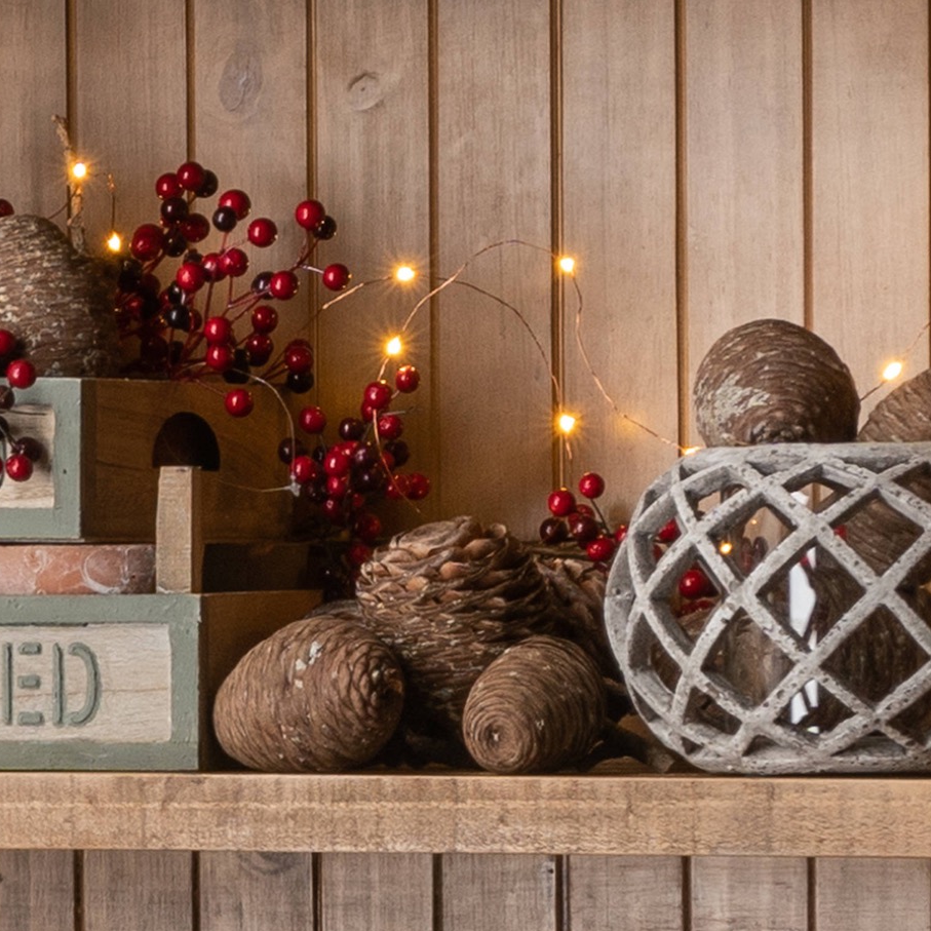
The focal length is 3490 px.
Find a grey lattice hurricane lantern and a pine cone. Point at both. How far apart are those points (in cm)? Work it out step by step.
Grey lattice hurricane lantern: pixel (857, 608), depth ~ 139.8 cm
Pine cone: pixel (453, 608), depth ~ 150.1 cm
Difference in the image plane ~ 16.5 cm
Depth difference = 150.1 - 139.8 = 10.3 cm
Total distance = sqrt(difference in the image plane**2 + depth difference**2) = sqrt(16.5**2 + 10.3**2) = 19.5 cm
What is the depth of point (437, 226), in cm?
169.2
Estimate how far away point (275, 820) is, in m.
1.436
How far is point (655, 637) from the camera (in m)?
1.441
